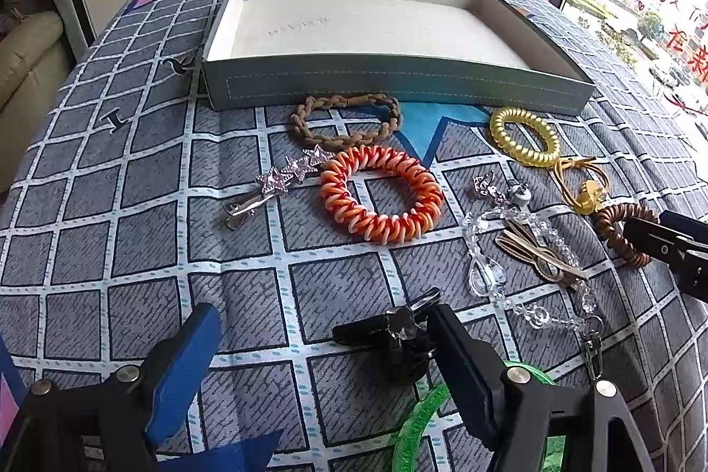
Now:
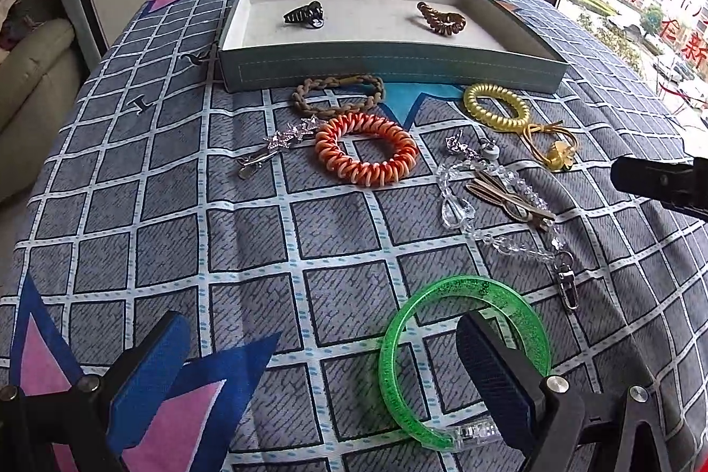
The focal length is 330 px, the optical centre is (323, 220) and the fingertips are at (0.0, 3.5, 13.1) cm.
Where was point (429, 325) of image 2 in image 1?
[450, 416]
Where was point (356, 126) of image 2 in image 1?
[369, 162]
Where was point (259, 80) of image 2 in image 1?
[252, 97]
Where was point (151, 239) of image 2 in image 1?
[124, 302]
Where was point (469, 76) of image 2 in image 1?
[492, 96]
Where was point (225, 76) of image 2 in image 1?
[210, 91]
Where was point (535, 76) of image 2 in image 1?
[561, 97]
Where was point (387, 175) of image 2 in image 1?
[409, 233]
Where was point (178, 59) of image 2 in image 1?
[159, 65]
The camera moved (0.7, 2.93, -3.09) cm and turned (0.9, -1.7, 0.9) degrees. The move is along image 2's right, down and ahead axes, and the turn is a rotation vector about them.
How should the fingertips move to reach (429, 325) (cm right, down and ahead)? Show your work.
Match in image 1: (450, 416)
Lens distortion: too large to triangulate
Estimated depth ~ 12.9 cm
Right of the camera ~ 4.5 cm
Down from the camera ~ 4.4 cm
From the fingertips = (right, down, depth) - fingertips = (4.5, 4.4, 12.9) - (0.0, 3.5, 13.1) = (4.5, 0.9, -0.2) cm
Between the fingers? maybe
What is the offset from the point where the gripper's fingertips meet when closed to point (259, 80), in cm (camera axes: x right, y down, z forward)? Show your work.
Match in image 1: (252, 97)
Lens distortion: too large to triangulate
Estimated depth ~ 21.3 cm
Right of the camera ~ -4.4 cm
Down from the camera ~ -9.8 cm
From the fingertips = (right, down, depth) - fingertips = (-4.4, -9.8, 21.3) - (0.0, 3.5, 13.1) = (-4.4, -13.3, 8.2) cm
Between the fingers? no
